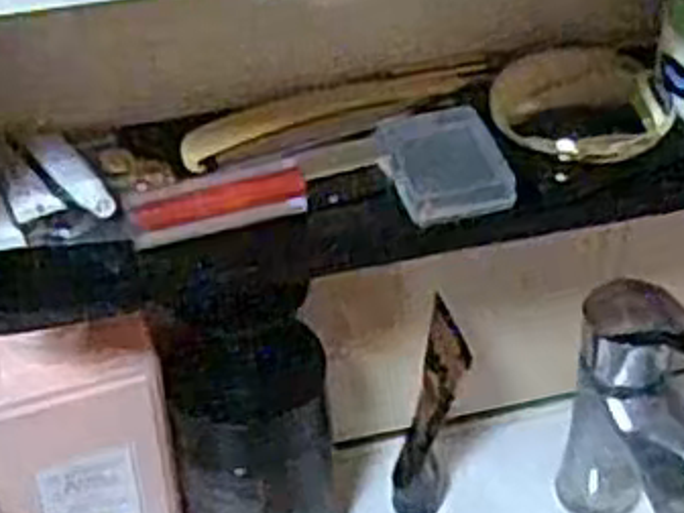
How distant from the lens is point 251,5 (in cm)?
60.8

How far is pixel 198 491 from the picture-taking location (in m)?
0.66

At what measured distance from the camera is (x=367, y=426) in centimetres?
71.0

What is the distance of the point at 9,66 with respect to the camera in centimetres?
56.5

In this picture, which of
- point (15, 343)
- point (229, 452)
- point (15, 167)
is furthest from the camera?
point (229, 452)

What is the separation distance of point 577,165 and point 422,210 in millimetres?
73

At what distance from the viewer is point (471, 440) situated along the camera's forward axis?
2.429 ft

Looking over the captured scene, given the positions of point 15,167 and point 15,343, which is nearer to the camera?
point 15,167

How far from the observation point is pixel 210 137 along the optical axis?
0.54 metres

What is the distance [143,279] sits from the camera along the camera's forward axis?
563mm

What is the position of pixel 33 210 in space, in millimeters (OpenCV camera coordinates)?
(-119, -18, 490)

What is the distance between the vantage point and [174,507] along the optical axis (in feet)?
2.18

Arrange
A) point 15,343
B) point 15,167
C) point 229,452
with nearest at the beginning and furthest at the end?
point 15,167
point 15,343
point 229,452

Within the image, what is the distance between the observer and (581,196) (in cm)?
52.6

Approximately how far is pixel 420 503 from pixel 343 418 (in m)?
0.07

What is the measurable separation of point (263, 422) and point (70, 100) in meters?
0.18

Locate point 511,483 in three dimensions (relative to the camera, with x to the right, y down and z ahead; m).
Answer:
(0.102, 0.136, 0.738)

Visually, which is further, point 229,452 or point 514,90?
point 229,452

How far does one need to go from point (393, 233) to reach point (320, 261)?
0.04 meters

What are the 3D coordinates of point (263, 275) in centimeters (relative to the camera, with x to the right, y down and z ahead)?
(-3.6, 0.9, 57.5)

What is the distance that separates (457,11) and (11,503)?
327 millimetres

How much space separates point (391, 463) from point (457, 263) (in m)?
0.12

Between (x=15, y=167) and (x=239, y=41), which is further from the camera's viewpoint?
(x=239, y=41)
